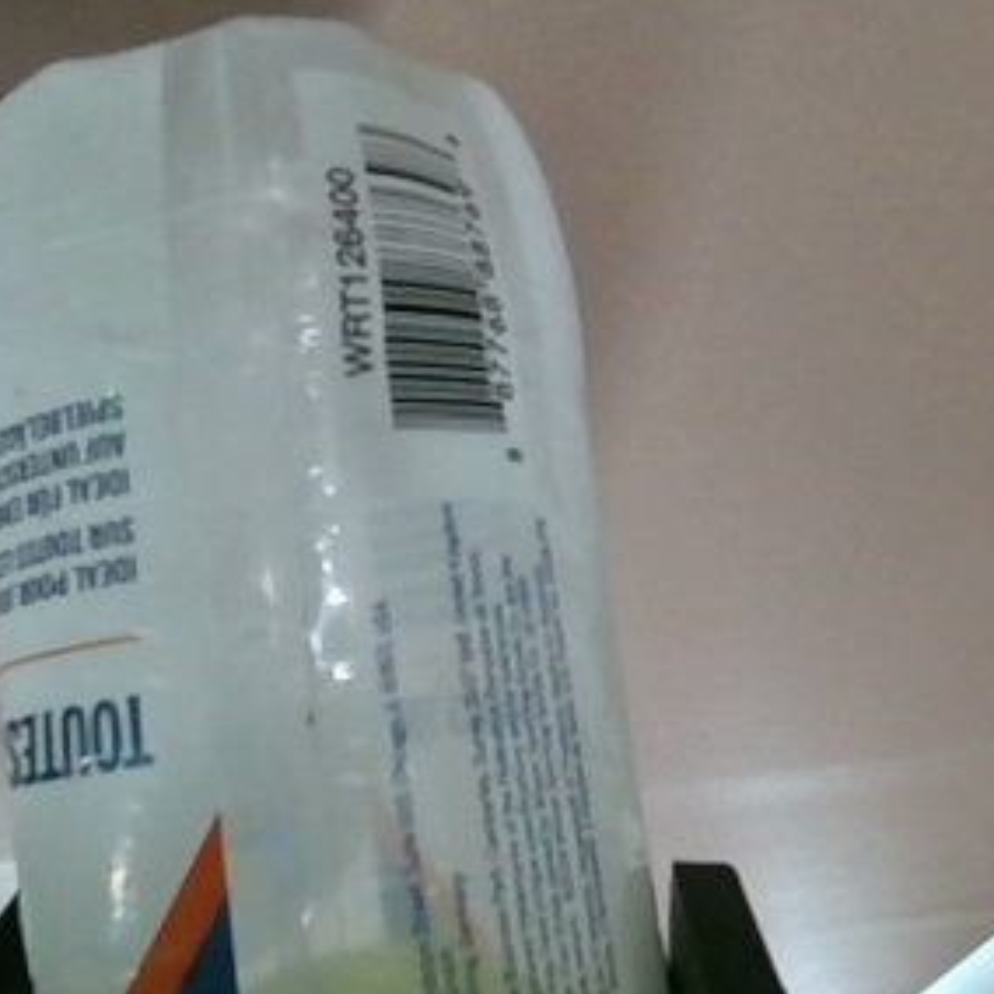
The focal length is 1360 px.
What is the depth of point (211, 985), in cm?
12.0
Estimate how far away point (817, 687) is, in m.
0.455
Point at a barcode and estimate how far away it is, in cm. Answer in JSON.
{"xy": [435, 264], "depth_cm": 13.8}
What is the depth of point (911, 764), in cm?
53.0
